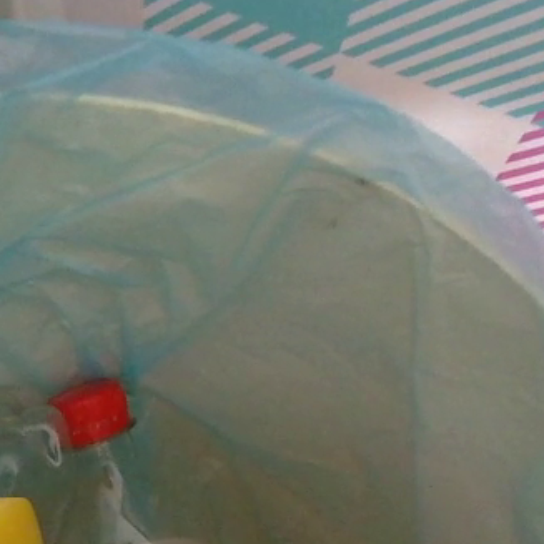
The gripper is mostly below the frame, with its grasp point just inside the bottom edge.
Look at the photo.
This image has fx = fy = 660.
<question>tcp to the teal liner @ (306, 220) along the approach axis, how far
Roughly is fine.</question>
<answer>Approximately 0.10 m.</answer>
